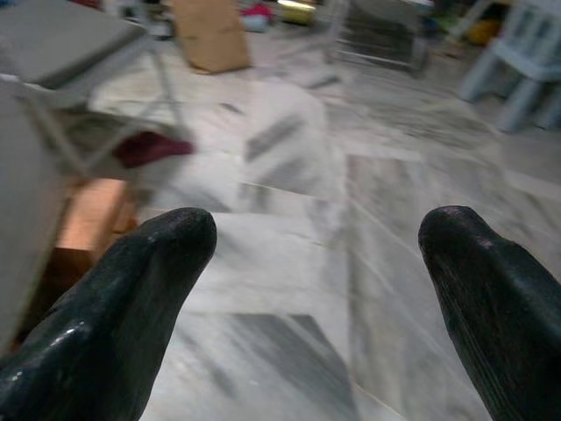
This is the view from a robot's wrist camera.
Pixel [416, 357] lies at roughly 32.1 inches from the camera.
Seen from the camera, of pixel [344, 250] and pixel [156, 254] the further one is pixel [344, 250].
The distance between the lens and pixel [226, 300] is 33.7 inches.
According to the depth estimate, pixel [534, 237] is 42.8 inches from the camera.
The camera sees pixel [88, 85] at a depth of 31.0 inches.
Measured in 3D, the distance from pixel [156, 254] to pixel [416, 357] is 34.7 inches.
